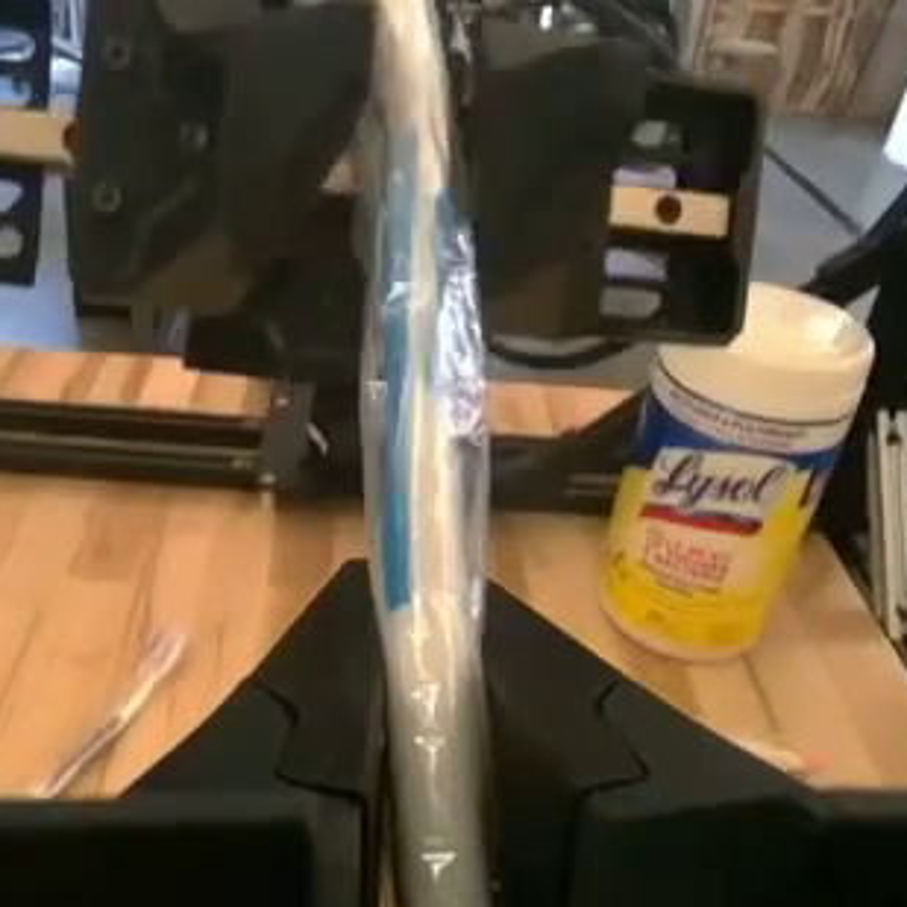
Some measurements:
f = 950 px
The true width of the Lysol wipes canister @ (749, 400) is 10.1cm.
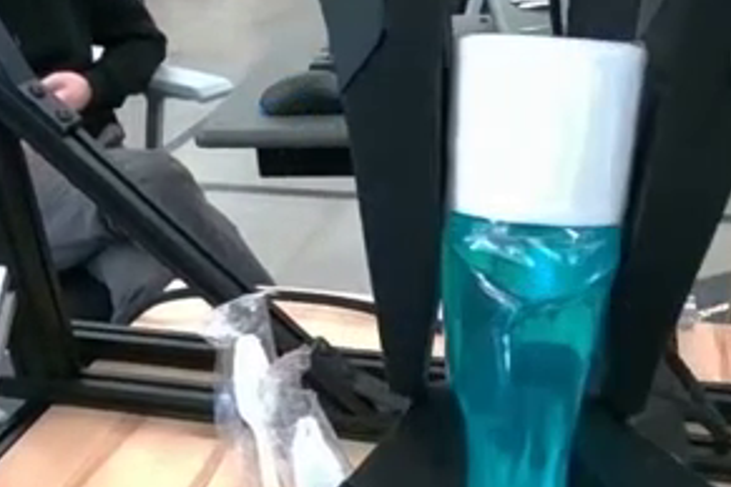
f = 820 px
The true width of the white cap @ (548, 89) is 1.9cm.
